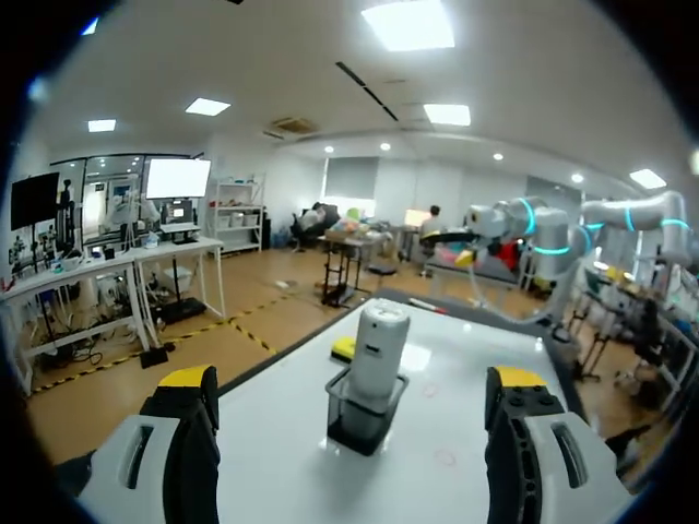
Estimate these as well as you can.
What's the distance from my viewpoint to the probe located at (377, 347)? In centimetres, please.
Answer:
20.2cm.
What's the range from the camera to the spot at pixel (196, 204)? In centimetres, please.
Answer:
438.7cm.
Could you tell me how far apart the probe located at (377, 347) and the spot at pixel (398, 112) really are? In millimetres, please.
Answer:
3636mm.
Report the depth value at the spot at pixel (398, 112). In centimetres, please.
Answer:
284.1cm.
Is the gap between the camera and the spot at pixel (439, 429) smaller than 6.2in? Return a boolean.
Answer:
False
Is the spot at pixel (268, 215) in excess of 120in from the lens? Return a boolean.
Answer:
True
